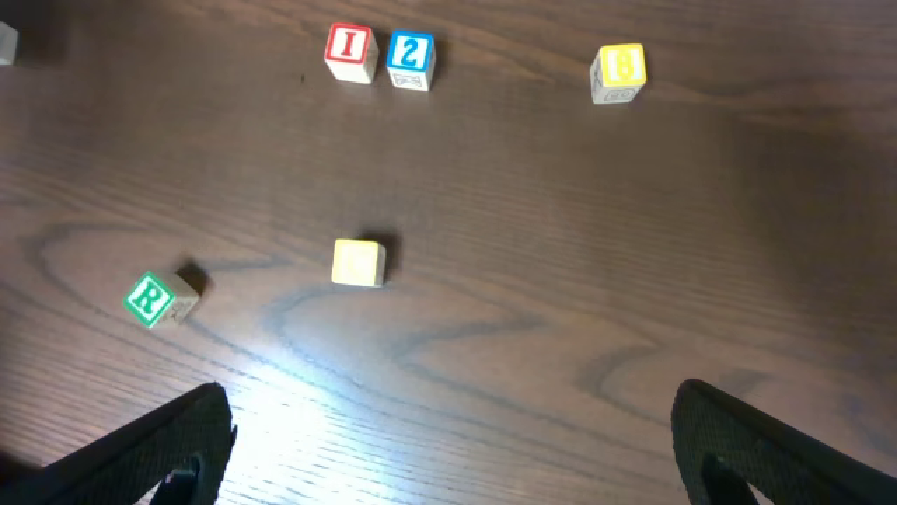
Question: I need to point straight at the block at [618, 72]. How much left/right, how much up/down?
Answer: 12.0 cm right, 5.3 cm up

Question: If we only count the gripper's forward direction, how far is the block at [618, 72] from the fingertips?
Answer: 26.9 cm

